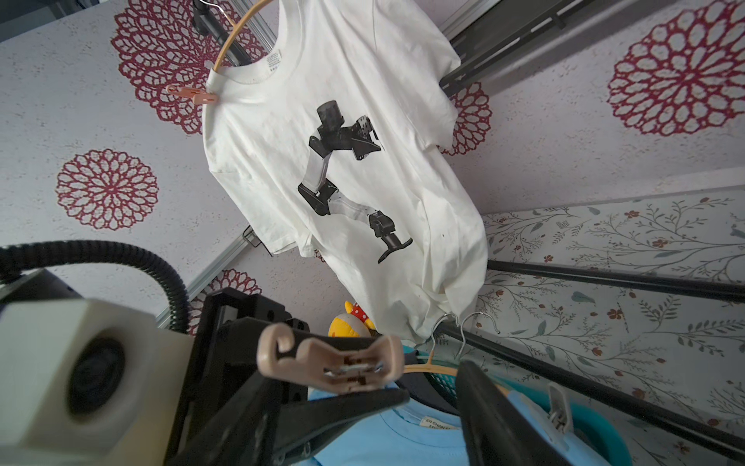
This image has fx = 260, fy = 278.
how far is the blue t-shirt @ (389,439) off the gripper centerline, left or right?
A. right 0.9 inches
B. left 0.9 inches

A. right 0.9 inches

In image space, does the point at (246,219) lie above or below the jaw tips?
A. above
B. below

A. above

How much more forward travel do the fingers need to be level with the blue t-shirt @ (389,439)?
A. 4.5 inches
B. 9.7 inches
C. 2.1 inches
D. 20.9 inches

A. 4.5 inches

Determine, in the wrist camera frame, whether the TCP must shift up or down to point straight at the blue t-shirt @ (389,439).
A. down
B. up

A. down

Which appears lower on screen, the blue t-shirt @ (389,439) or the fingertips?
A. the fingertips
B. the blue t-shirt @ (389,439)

B. the blue t-shirt @ (389,439)

